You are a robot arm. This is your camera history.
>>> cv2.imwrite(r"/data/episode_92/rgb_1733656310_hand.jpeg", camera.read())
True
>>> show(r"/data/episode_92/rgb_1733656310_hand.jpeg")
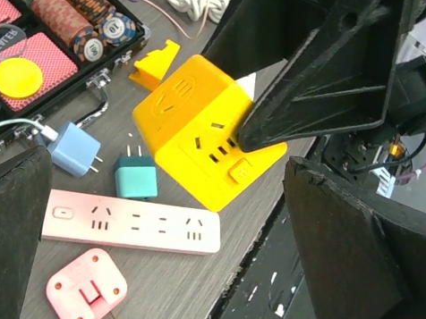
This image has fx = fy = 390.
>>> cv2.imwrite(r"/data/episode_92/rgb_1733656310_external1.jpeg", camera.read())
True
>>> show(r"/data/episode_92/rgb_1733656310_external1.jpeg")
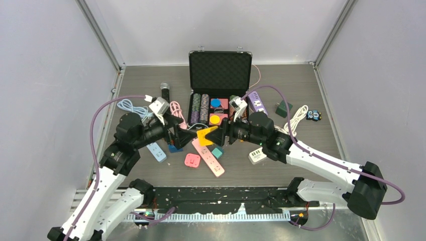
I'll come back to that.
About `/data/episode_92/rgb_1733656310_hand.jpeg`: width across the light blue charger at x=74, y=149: 1.7 in
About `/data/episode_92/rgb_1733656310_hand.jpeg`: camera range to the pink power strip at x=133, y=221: 15.2 in
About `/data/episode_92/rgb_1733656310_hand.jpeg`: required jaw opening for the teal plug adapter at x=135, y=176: 1.7 in
